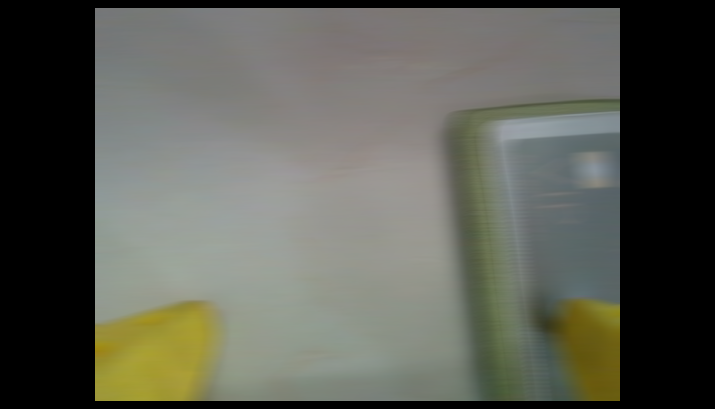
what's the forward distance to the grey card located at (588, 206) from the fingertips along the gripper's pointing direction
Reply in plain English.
0.022 metres from the fingertips.

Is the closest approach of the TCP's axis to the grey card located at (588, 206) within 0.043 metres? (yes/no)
No.

